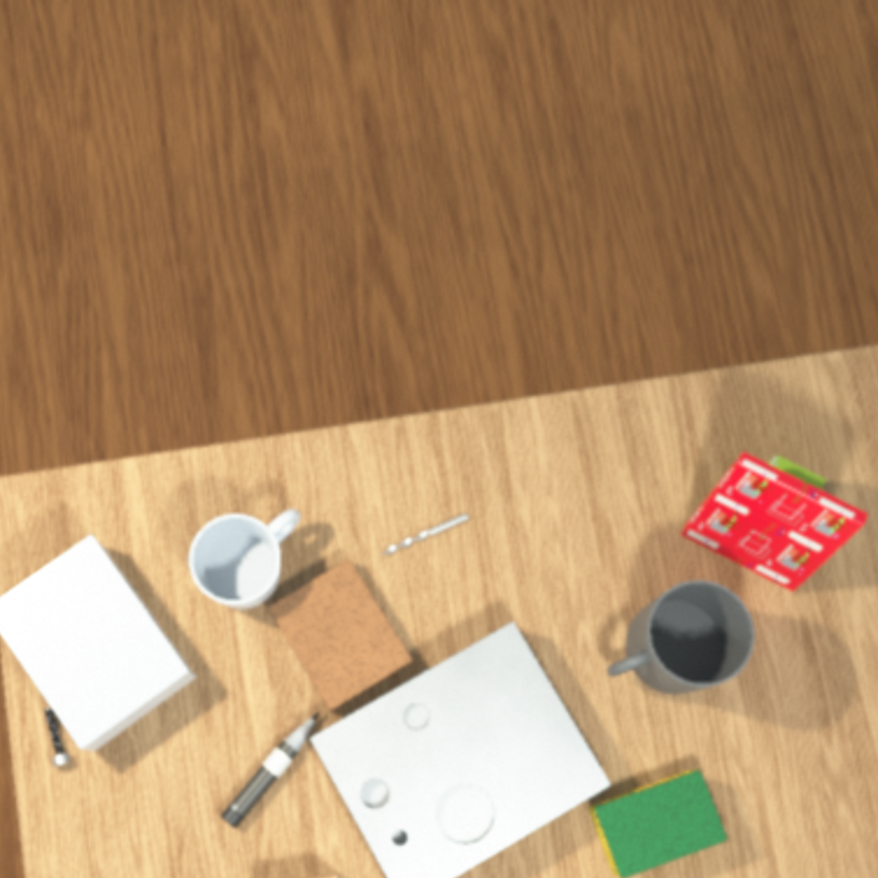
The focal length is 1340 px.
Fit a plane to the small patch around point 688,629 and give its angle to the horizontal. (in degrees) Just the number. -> 0
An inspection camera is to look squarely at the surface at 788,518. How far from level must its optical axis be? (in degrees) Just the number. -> 17
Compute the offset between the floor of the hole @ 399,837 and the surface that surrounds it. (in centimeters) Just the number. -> 2.1
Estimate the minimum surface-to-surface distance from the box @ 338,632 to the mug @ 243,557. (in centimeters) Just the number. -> 0.8
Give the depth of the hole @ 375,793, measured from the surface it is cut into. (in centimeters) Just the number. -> 1.3
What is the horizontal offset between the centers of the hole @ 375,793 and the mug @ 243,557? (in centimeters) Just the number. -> 21.3
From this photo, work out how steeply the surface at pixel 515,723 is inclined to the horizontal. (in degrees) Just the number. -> 0
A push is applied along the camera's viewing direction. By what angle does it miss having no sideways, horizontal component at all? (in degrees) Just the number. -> 15
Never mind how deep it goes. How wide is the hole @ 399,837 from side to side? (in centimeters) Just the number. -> 1.3
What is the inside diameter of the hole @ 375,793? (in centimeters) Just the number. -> 2.4
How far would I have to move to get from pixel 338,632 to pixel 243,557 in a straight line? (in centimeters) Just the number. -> 10.4
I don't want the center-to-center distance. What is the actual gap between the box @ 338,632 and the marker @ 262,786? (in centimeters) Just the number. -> 0.7
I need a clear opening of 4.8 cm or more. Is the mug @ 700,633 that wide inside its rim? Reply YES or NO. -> YES
